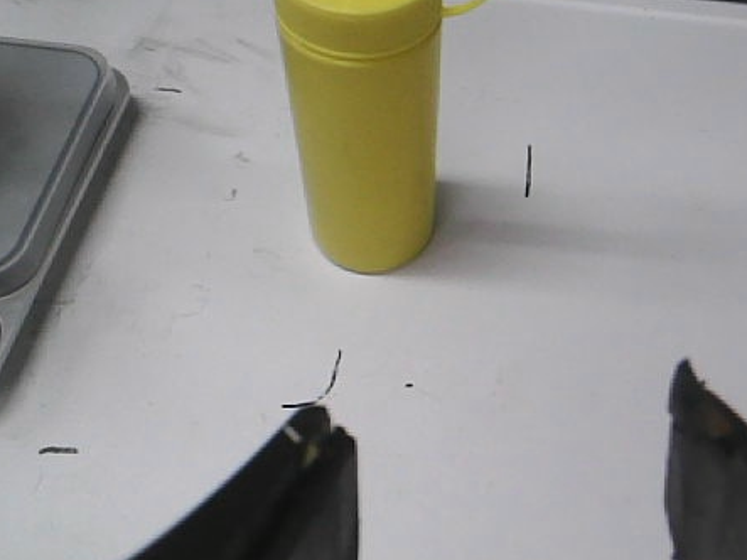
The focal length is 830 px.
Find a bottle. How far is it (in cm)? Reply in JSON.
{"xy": [358, 2], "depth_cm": 28.5}
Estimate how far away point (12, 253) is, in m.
0.361
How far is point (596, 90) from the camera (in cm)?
50.7
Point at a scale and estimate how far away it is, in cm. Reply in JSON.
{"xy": [51, 107], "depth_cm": 41.0}
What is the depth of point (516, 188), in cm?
45.7
